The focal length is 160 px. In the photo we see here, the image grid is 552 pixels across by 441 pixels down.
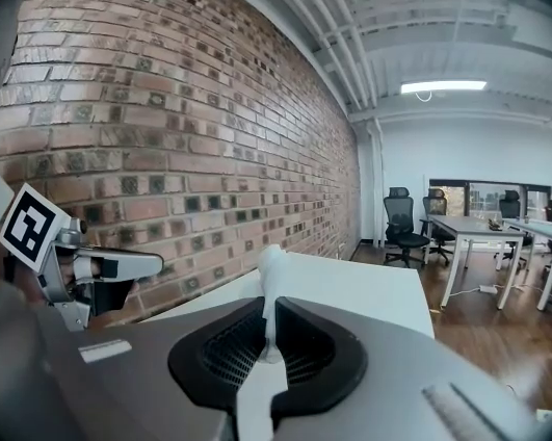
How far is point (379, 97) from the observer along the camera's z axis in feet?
7.098

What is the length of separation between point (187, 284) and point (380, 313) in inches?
21.14

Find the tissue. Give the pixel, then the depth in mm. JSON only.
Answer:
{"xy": [271, 271], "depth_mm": 110}

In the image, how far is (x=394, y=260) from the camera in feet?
6.917

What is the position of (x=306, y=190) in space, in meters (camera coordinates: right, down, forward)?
(0.198, -0.195, 1.008)

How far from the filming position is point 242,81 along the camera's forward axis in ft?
1.772

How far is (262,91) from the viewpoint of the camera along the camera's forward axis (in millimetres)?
643

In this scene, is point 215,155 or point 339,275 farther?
point 339,275

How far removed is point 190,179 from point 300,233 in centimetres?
71.3

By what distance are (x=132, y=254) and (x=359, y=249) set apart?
3.374m

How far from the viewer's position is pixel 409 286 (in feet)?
1.291

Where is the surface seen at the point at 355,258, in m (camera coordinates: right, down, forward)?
(1.370, 0.656, 2.520)

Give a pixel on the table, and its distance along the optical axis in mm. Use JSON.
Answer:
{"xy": [373, 289], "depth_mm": 418}

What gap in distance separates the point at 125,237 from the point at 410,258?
297.8 centimetres

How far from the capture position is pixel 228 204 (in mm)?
531

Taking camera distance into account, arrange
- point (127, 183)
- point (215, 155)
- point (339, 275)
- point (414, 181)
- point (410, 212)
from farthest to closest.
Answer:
point (414, 181) > point (410, 212) > point (339, 275) > point (215, 155) > point (127, 183)

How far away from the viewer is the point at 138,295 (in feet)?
0.979

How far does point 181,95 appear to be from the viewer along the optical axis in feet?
1.169

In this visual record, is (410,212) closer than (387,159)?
Yes
